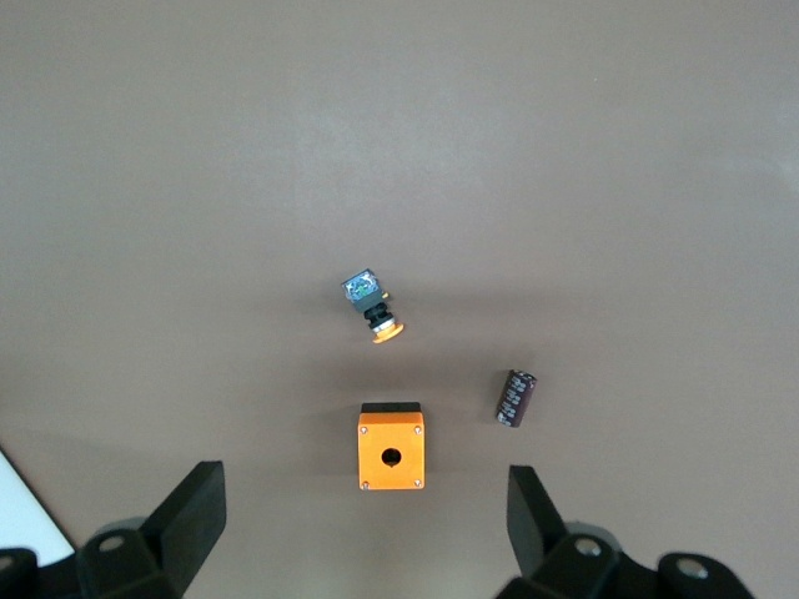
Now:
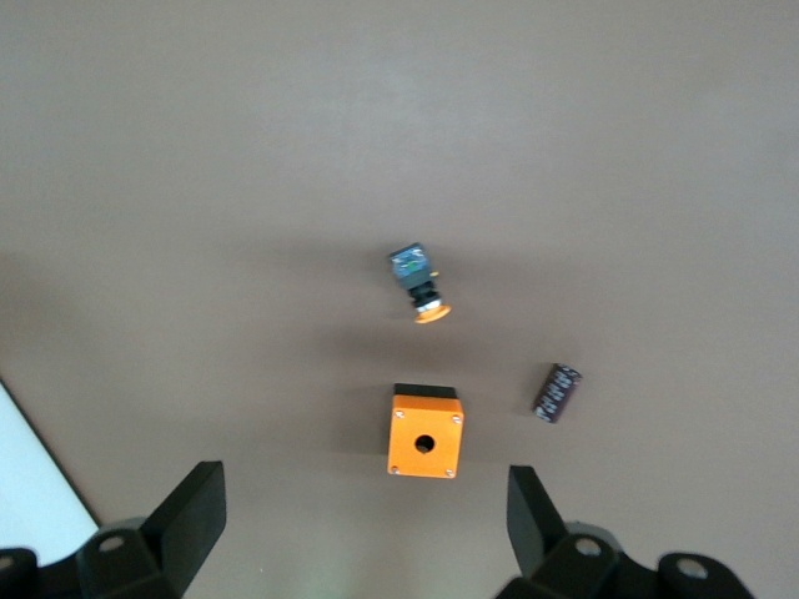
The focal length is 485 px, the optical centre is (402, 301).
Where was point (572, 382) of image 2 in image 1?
[527, 386]
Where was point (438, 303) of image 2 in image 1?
[392, 322]
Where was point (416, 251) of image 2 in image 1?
[366, 276]
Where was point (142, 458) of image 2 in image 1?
[129, 499]
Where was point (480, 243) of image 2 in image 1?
[425, 264]
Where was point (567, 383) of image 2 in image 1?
[522, 387]
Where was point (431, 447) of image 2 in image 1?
[398, 459]
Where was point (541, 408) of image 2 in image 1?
[502, 414]
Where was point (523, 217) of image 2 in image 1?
[462, 236]
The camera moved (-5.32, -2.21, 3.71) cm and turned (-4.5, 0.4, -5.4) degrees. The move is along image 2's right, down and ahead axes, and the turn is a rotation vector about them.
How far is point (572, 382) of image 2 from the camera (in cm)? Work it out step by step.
In image 1: (527, 386)
Lens distortion: small
Corrected for the turn = (527, 386) rotated by (4.5, -0.4, 5.4) degrees = (515, 358)
Shift in x = 515 - 572 = -57 px
Pixels from centre = 515 - 402 = 113 px
Depth = (focal length * move right - pixels from centre * move ahead) / shift = (485 * (-5.32) - 113 * 3.71) / (-57) = (-2580.2 - 419.23) / (-57) = -2999.43 / (-57) = 52.6 cm
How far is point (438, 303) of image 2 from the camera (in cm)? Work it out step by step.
In image 1: (392, 322)
Lens distortion: small
Corrected for the turn = (392, 322) rotated by (4.5, -0.4, 5.4) degrees = (388, 283)
Shift in x = 388 - 438 = -50 px
Pixels from centre = 388 - 402 = -14 px
Depth = (focal length * move right - pixels from centre * move ahead) / shift = (485 * (-5.32) - (-14) * 3.71) / (-50) = (-2580.2 - (-51.94)) / (-50) = -2528.26 / (-50) = 50.6 cm
